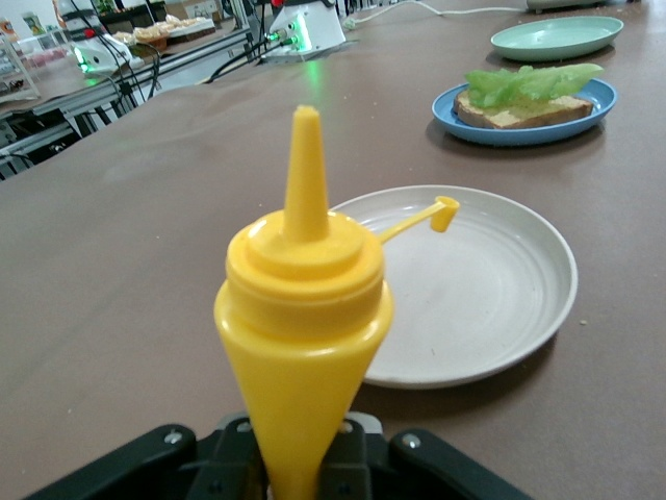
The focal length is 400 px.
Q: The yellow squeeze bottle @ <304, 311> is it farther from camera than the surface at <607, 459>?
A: No.
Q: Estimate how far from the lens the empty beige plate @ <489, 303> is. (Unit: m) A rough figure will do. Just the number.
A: 0.26
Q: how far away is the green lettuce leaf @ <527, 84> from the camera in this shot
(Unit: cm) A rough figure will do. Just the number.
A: 44
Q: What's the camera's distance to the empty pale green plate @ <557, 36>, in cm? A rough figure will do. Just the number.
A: 71
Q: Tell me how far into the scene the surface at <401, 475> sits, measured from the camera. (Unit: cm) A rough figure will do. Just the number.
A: 10
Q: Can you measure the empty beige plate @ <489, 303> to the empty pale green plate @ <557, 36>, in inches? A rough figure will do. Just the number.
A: 27
